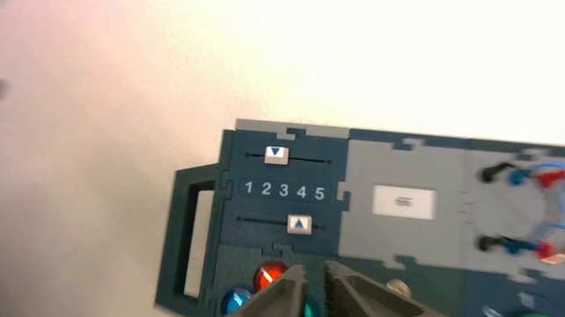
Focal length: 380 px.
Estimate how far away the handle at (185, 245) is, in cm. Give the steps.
Actual size ≈ 12.5 cm
Edges: (175, 312), (197, 167)
Size in the image = √((197 − 175)² + (312 − 167)²) = 147 px
Distance = focal length × actual size ÷ size in the image = 380 × 12.5 ÷ 147 = 32.3 cm
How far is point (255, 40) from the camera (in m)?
0.438
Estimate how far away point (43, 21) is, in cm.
46.0
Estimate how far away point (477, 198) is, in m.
0.308
